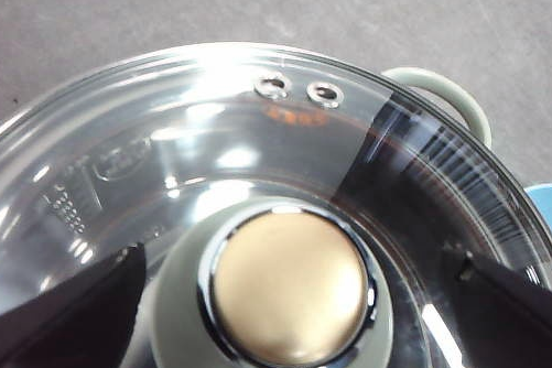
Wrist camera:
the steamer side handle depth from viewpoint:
26.2 centimetres
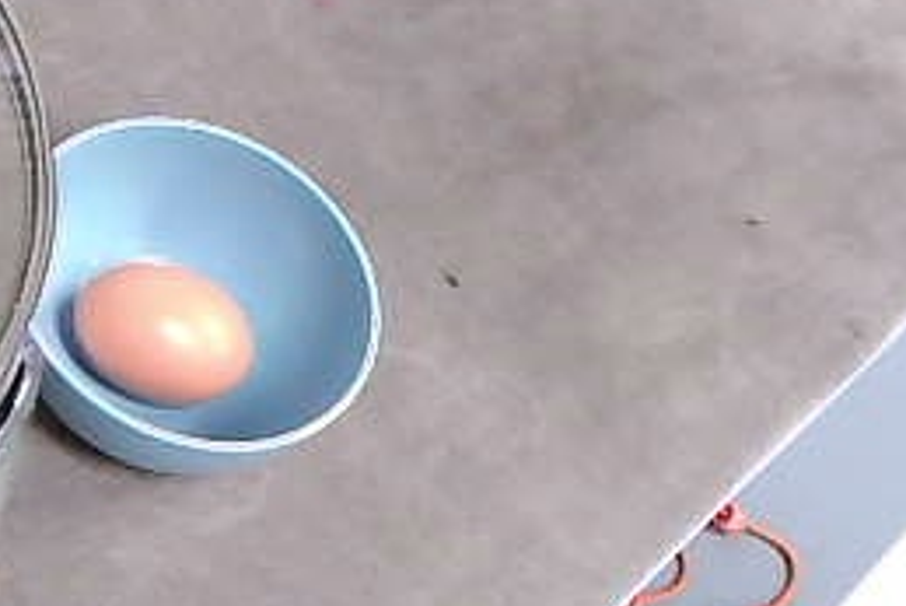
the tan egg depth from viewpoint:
50.0 centimetres
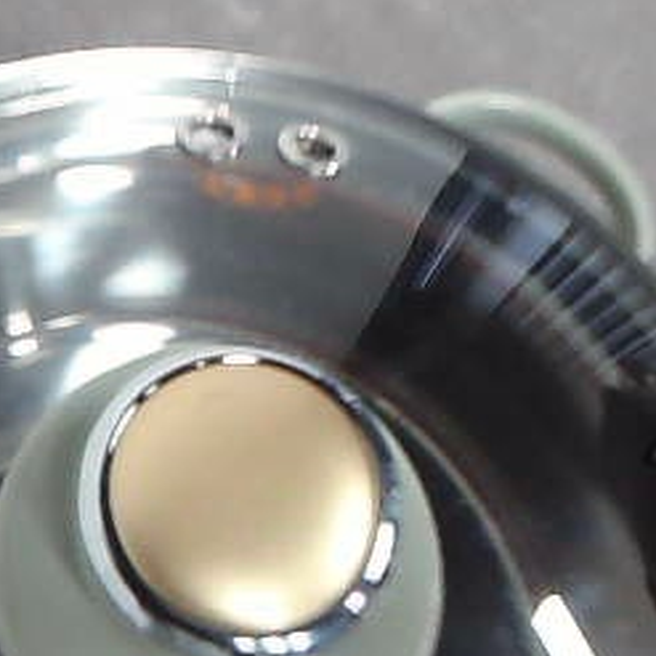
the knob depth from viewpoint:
17.4 centimetres
